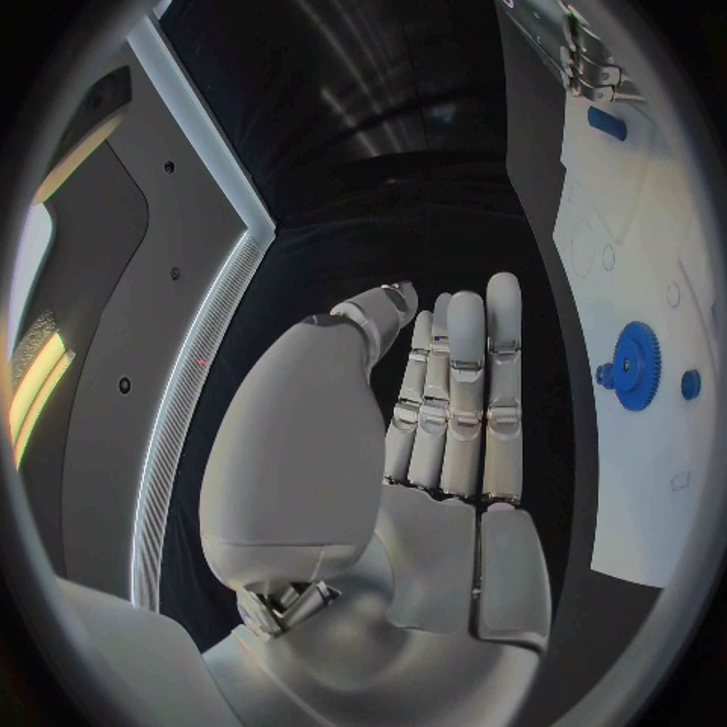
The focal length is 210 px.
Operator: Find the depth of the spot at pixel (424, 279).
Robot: approx. 73.7 centimeters
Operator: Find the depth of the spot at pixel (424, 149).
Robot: approx. 85.5 centimeters
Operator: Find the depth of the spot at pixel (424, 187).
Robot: approx. 91.1 centimeters
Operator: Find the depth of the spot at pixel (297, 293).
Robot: approx. 100.6 centimeters
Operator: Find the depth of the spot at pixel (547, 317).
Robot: approx. 49.5 centimeters
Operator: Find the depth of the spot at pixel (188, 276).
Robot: approx. 99.4 centimeters
